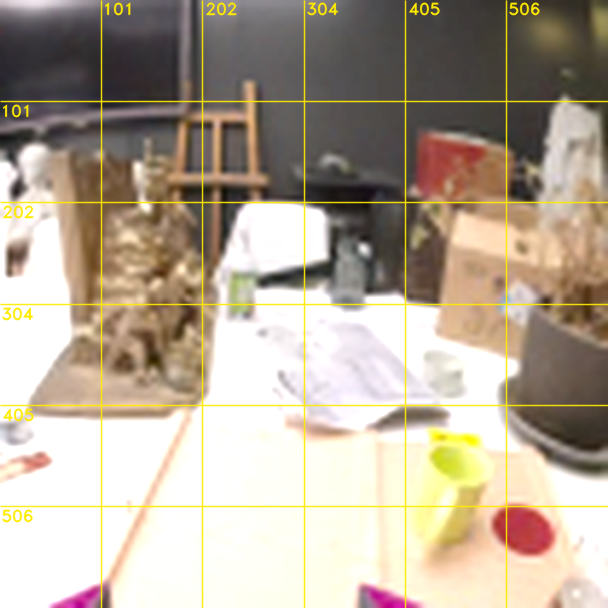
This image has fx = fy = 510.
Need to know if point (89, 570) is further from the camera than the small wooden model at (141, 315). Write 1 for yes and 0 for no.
0
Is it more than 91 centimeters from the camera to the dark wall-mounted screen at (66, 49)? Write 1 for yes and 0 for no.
1
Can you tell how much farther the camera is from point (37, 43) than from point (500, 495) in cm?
160.8 centimeters
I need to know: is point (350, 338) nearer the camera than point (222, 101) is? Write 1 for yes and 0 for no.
1
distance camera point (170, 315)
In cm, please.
86.4 centimeters
